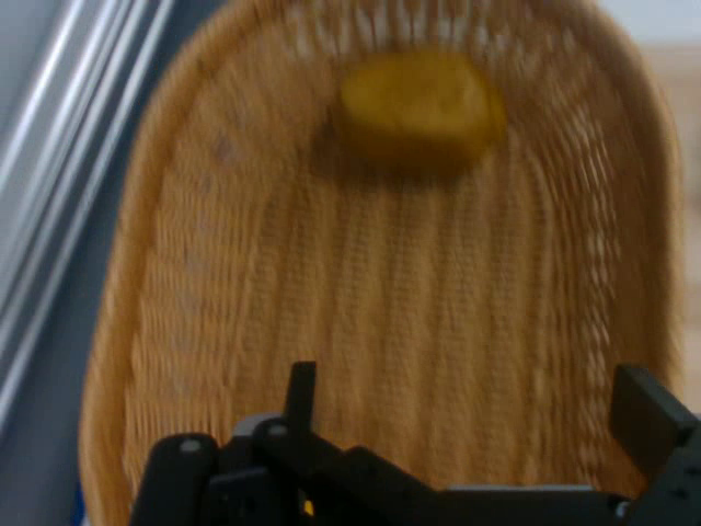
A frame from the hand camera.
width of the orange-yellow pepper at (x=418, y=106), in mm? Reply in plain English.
The real-world width of the orange-yellow pepper at (x=418, y=106) is close to 87 mm.
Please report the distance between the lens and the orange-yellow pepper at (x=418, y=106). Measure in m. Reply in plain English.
The orange-yellow pepper at (x=418, y=106) appears at a camera distance of 0.344 m.
